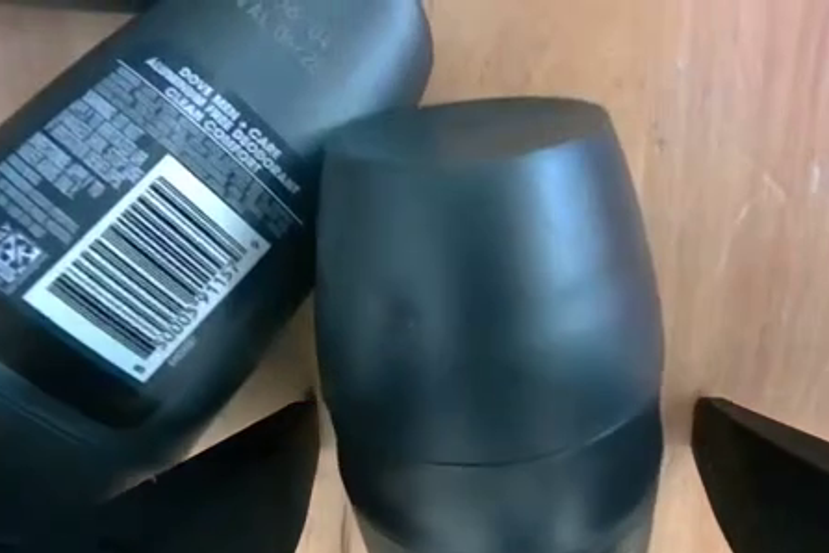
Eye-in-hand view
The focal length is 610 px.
<question>Describe the move, relative to the hand, that would put the fingertips at the barcode label located at column 115, row 242. Measure in millimetres. No need to be exact. Answer in JSON. Positive means right and down and forward.</question>
<answer>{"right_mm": -50, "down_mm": -41, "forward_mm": -28}</answer>
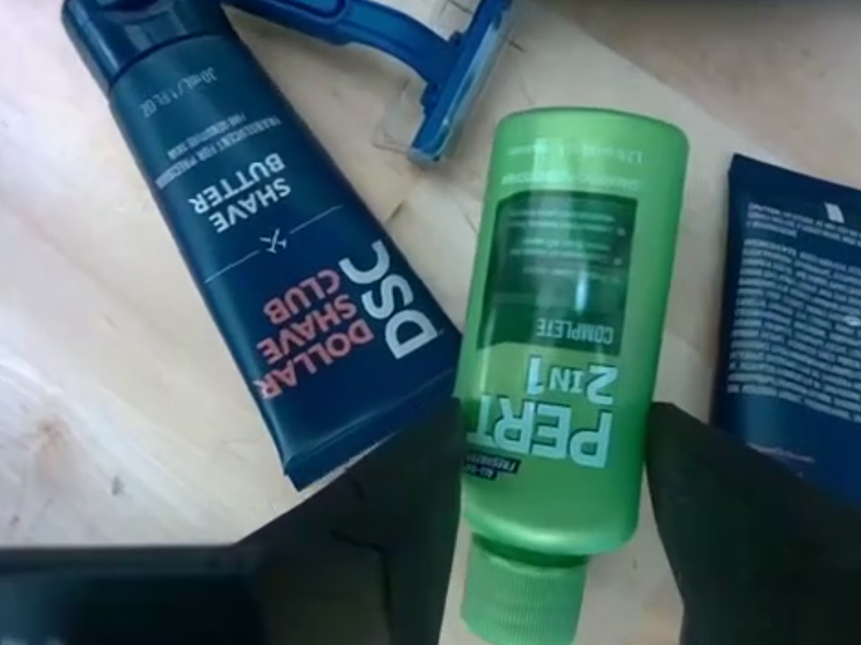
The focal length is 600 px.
<question>Describe the move, relative to the hand, that would put the fingertips at the blue razor. Measure in millimetres. No need to be exact. Answer in JSON. Count right and down and forward as positive.</question>
<answer>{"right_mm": -22, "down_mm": -66, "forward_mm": 35}</answer>
